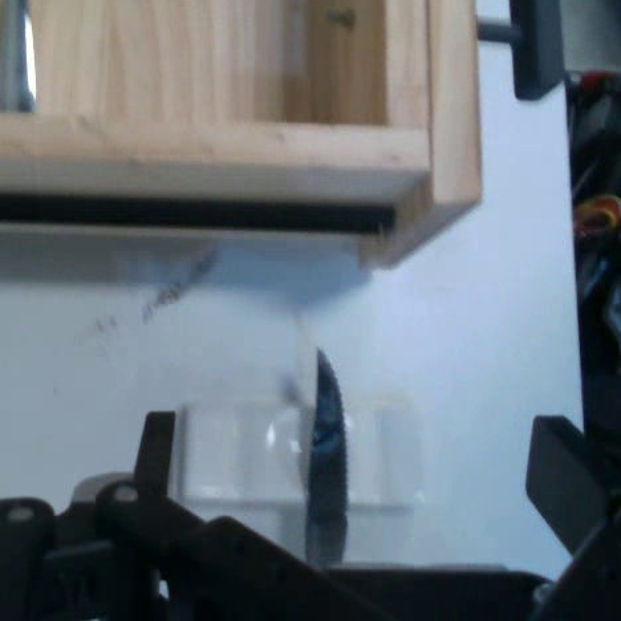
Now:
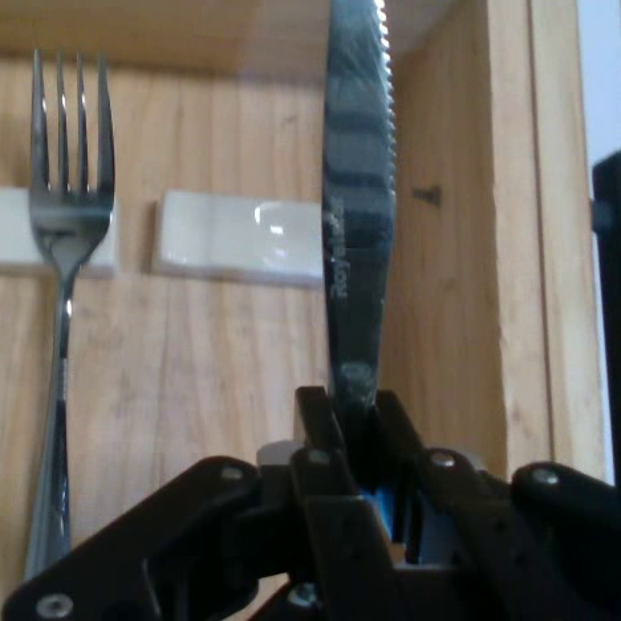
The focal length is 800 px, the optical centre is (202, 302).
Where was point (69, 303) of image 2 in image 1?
out of view
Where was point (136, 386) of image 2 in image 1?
out of view
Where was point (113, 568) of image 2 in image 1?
on the gripper
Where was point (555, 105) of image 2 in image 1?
out of view
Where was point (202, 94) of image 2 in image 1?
out of view
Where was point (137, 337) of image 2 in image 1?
out of view
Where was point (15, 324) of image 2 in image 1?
out of view
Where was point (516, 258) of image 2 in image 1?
out of view
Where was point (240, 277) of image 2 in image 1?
out of view
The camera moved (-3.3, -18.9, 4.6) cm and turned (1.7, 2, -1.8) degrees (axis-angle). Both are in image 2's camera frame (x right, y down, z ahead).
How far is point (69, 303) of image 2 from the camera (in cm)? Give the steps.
Match in image 1: out of view, so can't triangulate
Depth ≈ 31.7 cm
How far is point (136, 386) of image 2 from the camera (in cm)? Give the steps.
Match in image 1: out of view, so can't triangulate
Depth ≈ 32.7 cm
